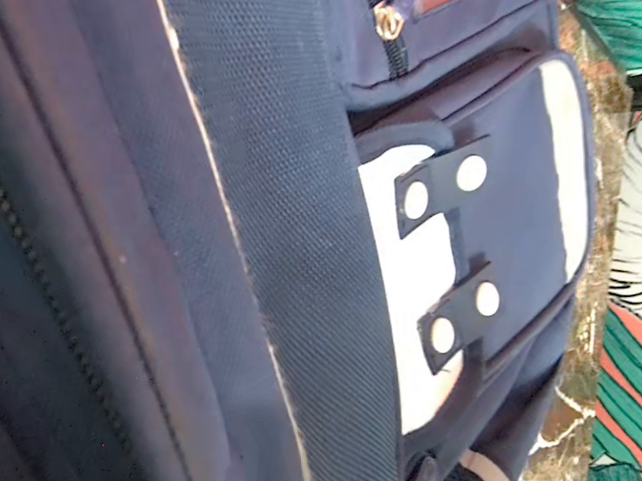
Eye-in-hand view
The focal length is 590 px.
From where the picture was taken, pixel (471, 202) is about 25.5 centimetres away.
The camera depth at pixel (485, 282) is 27.4 centimetres.
The range from the camera to pixel (446, 189) is 24.0 centimetres.
Weighing pixel (565, 435) against pixel (512, 214) for camera distance, the nearer is pixel (512, 214).
Seen from the camera, pixel (632, 378) lies at a depth of 68.9 centimetres.
As the crow flies, pixel (512, 214) to pixel (547, 199) is 3.7 centimetres.
The vector from pixel (565, 435) to pixel (446, 189) has a length of 40.0 centimetres.
The photo places pixel (547, 199) at a depth of 31.4 centimetres.
